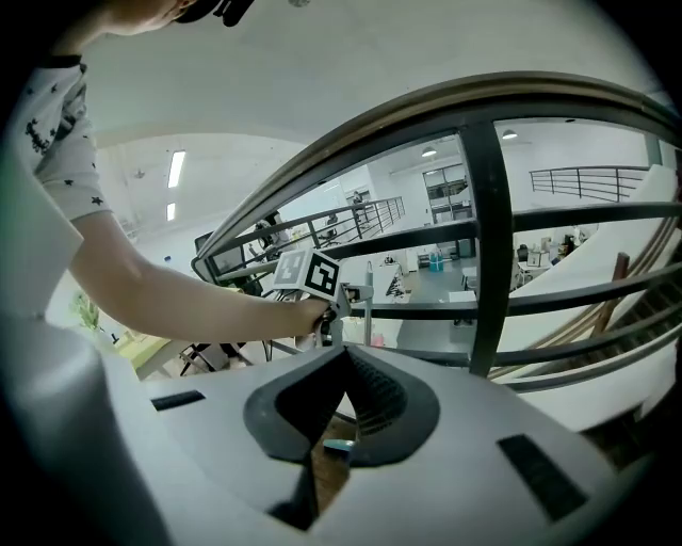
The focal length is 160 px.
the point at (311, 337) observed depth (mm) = 279
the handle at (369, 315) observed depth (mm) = 391
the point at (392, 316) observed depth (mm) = 385
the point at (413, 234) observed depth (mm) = 278
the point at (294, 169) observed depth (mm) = 313
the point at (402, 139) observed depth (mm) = 208
